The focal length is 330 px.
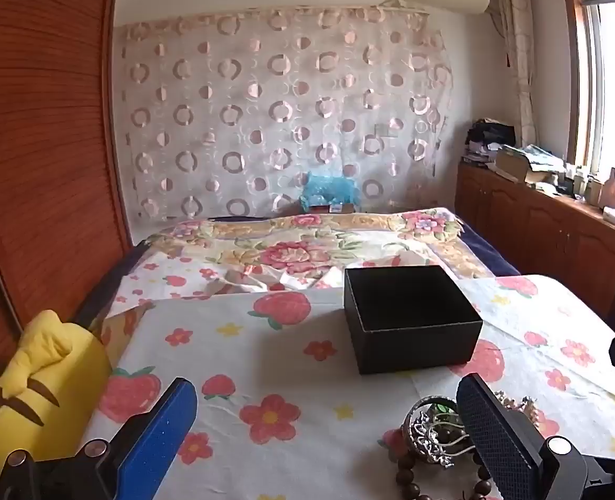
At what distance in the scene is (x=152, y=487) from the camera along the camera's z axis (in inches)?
2.48

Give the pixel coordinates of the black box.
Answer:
(409, 322)

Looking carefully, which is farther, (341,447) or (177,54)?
(177,54)

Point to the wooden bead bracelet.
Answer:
[439, 488]

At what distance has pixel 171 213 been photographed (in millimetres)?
2165

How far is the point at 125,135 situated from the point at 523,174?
8.286ft

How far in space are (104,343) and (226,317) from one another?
15.18 inches

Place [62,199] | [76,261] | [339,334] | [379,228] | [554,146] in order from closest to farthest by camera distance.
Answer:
[339,334], [62,199], [76,261], [379,228], [554,146]

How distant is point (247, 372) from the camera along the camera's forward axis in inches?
12.43

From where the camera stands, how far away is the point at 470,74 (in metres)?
1.926

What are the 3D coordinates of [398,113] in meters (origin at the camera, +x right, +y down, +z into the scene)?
(0.599, -0.945, 2.022)

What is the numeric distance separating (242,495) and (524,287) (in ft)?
1.627

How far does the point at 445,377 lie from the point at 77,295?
1058 mm

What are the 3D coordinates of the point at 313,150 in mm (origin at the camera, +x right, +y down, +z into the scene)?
(37, -678, 2128)

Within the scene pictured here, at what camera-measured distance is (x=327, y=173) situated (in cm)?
219.9

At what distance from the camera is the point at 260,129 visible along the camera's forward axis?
2.022 metres

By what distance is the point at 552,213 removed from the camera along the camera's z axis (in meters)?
1.302

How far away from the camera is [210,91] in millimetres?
1882

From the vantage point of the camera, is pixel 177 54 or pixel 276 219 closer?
pixel 276 219
